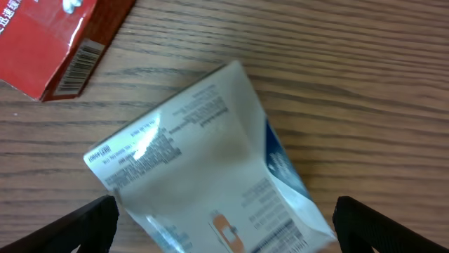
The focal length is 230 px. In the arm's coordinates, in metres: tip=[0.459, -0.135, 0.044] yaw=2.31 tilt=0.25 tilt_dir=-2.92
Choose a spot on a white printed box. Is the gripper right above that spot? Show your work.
White printed box: pixel (203, 161)
Spot straight below the gripper: (218, 194)
Offset right in the image: about -0.007 m
Offset up in the image: about 0.016 m
Image right, in the arm's axes = (cos(yaw), sin(yaw)) = (cos(2.31), sin(2.31)) = (-0.674, 0.739)
Image up, in the arm's axes = (-sin(yaw), cos(yaw)) = (-0.739, -0.674)
Move = offset right * image right + offset up * image up = -0.007 * (-0.674, 0.739) + 0.016 * (-0.739, -0.674) = (-0.007, -0.016) m
Goal = tip + move = (0.459, -0.135) + (-0.007, -0.016) = (0.452, -0.151) m
Length of the move = sqrt((-0.007)^2 + (-0.016)^2) = 0.017 m
Lined up (within 0.02 m)? 0.017 < 0.02, so yes
